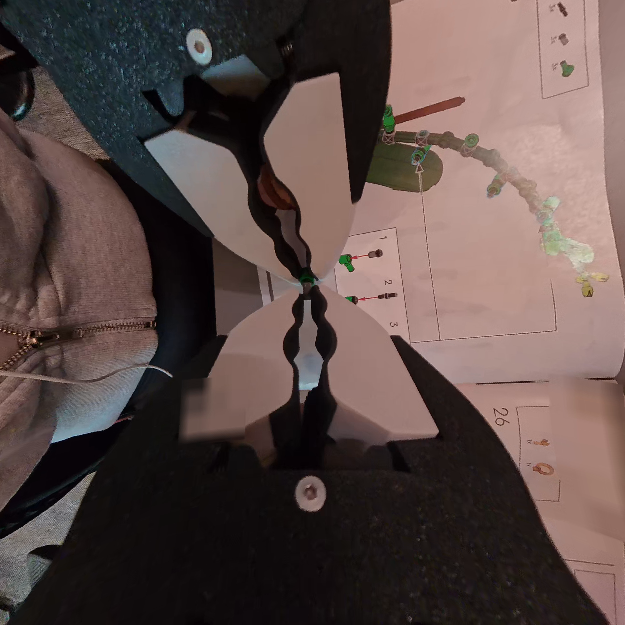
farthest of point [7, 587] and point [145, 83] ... Point [7, 587]
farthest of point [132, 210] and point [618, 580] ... Point [132, 210]
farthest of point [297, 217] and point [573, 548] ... Point [573, 548]
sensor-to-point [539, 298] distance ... 13.1 cm
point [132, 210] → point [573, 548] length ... 37.0 cm
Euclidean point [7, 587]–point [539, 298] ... 276.8 cm
